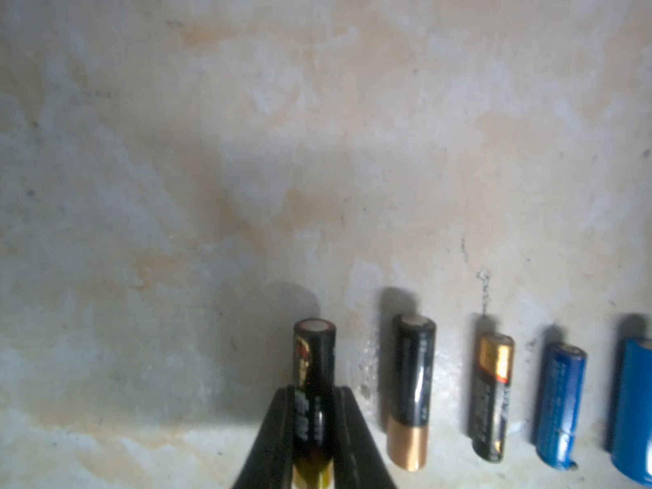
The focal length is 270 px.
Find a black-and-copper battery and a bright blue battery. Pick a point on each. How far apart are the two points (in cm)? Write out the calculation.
Black-and-copper battery: at (415, 328), depth ~ 8.8 cm
Bright blue battery: at (564, 362), depth ~ 9.6 cm
Offset in the image plane ~ 5.7 cm
Depth offset = 9.6 - 8.8 = 0.8 cm
Distance = sqrt(offset in the image plane**2 + depth offset**2) = sqrt(5.7**2 + 0.8**2) = 5.8 cm
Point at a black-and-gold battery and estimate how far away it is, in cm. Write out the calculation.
Pixel: (307, 375)
Edge pixels: (294, 403), (332, 404)
Size in pixels = sqrt((332 - 294)**2 + (404 - 403)**2) = 38 px
Physical size ~ 1.1 cm
Depth = focal length * physical size / size in pixels = 270 * 1.1 / 38 = 7.8 cm
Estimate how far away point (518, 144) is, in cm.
9.3
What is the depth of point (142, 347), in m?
0.096
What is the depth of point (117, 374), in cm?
9.7
